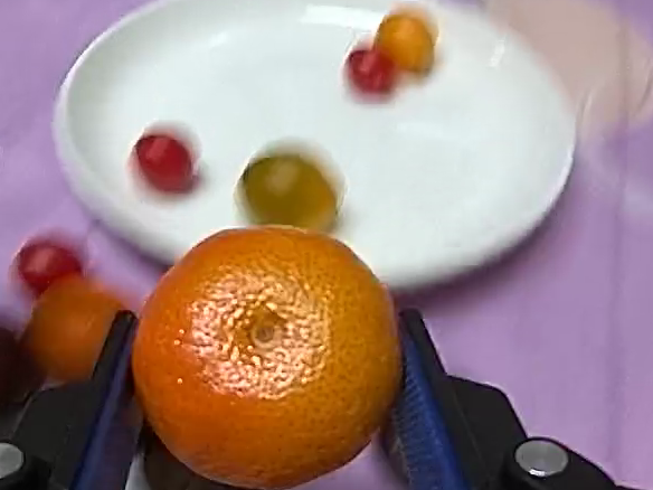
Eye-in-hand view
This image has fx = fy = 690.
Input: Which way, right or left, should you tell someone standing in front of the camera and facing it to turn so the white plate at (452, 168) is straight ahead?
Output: left
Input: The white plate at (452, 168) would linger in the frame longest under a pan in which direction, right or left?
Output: right
